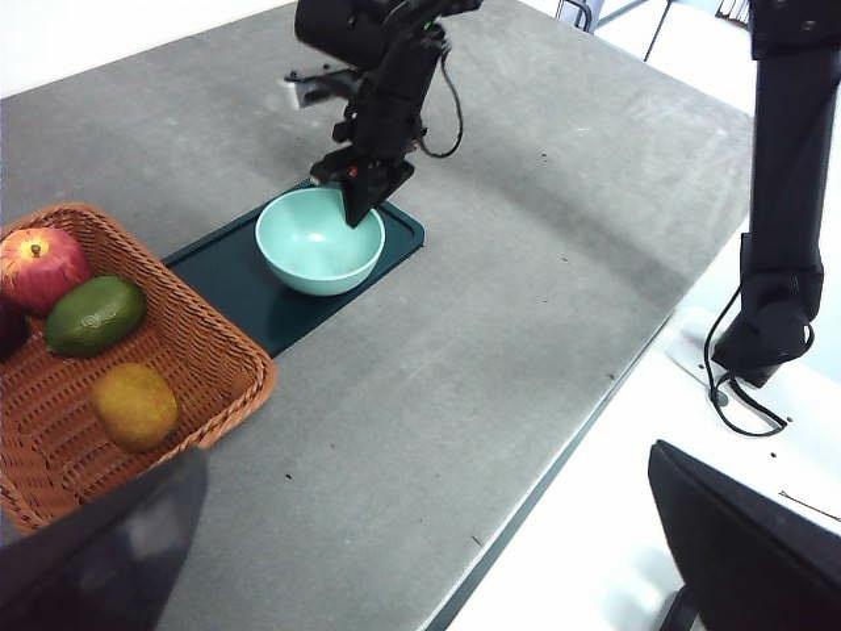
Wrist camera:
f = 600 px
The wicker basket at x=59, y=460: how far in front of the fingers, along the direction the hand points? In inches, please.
Roughly 11.3 inches.
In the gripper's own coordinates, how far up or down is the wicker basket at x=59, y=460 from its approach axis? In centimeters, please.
It's 19.4 centimeters down in the gripper's frame.
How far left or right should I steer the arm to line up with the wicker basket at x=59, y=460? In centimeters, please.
28.5 centimeters to the left or so.
